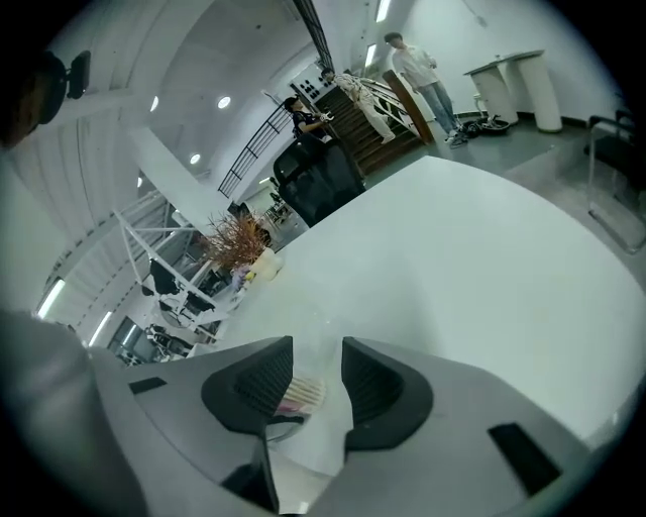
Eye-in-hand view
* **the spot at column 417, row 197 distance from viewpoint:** 27 centimeters
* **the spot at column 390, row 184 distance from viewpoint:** 39 centimeters
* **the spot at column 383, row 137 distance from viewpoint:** 217 centimeters
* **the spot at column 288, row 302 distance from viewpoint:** 33 centimeters
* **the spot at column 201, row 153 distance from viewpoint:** 462 centimeters
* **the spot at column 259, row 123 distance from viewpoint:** 435 centimeters
